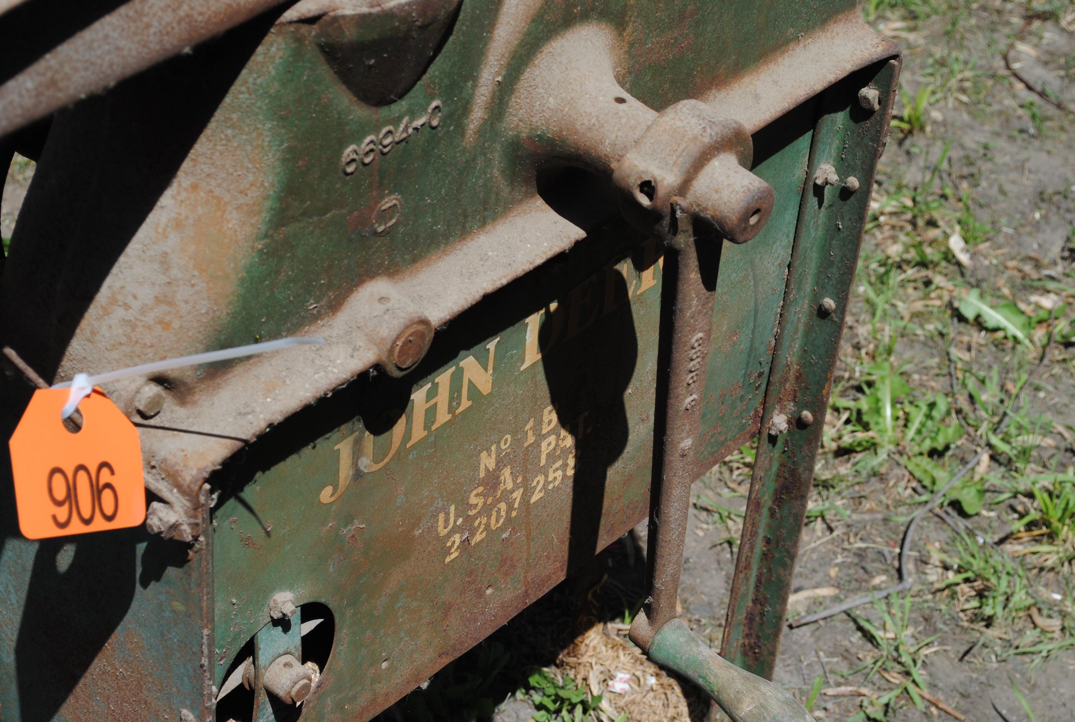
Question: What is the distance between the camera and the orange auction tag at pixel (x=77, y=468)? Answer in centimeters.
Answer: Roughly 82.6 cm from the viewpoint.

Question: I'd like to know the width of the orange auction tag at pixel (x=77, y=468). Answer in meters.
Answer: 0.062 m or so.

